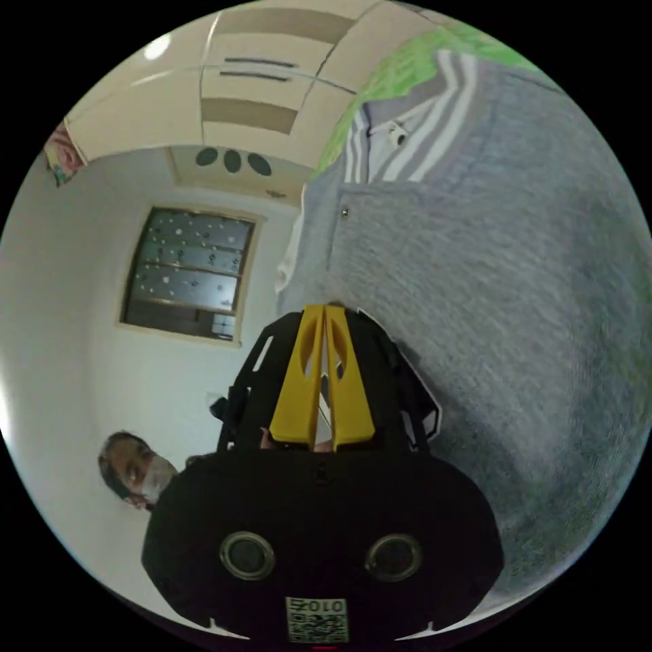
Camera-to-spot at (227, 288) range? Use meters. Just the number.
1.91
I want to know how far the spot at (210, 213) is from the camera. Use meters. Just the number.
1.72
What distance separates the spot at (261, 239) from the camera? Use meters. Just the number.
1.95
I'd like the distance from the camera to the spot at (172, 447). Use meters. Just the number.
1.55
Checking: how far is the spot at (184, 418) from my camera right now? Use meters. Just the number.
1.66
Check whether the distance from the camera to the spot at (200, 304) exceeds 0.99 metres.
yes
